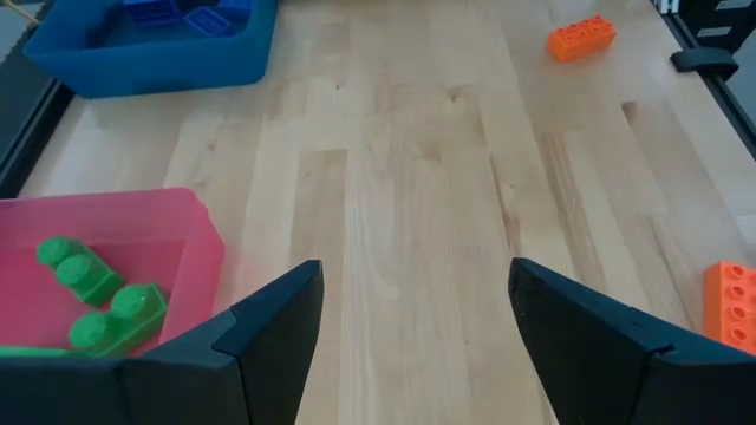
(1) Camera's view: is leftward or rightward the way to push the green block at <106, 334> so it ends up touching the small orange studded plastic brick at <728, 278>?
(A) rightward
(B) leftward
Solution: (A)
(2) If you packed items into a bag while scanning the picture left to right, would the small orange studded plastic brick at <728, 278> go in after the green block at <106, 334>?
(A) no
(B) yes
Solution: (B)
